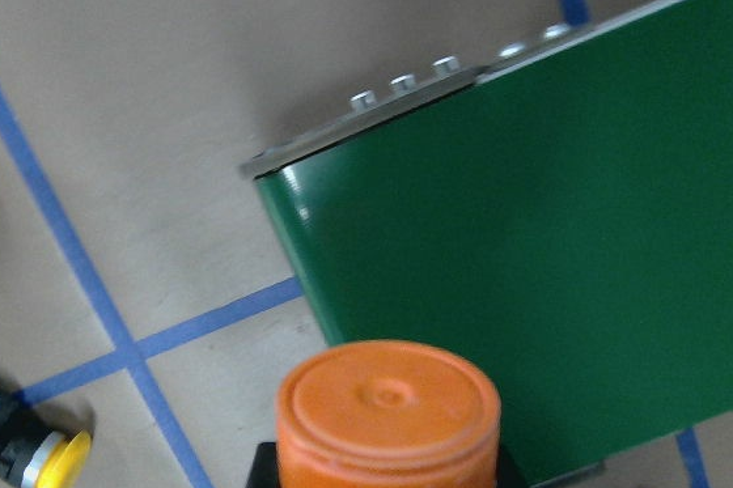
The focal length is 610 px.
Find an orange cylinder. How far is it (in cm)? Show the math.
Location: (390, 423)
Edge pixels: (278, 452), (496, 452)
Size in the image = 496 - 278 = 218 px
True size ≈ 4.4 cm
Depth = focal length × true size / size in the image = 610 × 4.4 / 218 = 12.3 cm
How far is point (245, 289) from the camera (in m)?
0.283
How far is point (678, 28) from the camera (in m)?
0.186
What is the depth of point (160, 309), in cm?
28.6
